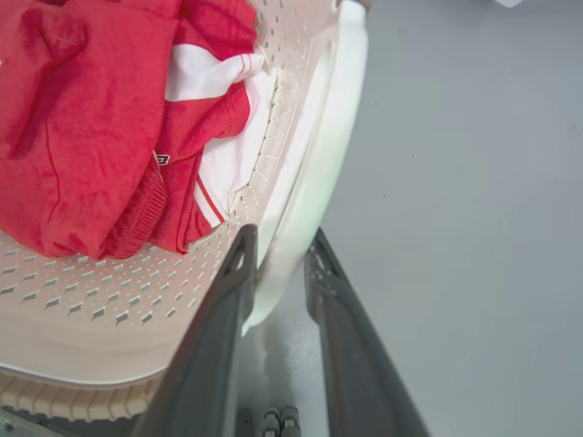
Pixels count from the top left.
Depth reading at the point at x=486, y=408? 40.6 cm
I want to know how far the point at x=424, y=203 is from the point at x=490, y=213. 8.5 cm
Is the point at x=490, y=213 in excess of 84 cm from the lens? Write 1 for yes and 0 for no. 0
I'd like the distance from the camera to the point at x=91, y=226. 17.9 cm
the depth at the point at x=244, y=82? 22.2 cm
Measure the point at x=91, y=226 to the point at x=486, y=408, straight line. 51.3 cm
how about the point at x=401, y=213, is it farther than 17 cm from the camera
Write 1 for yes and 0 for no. 1
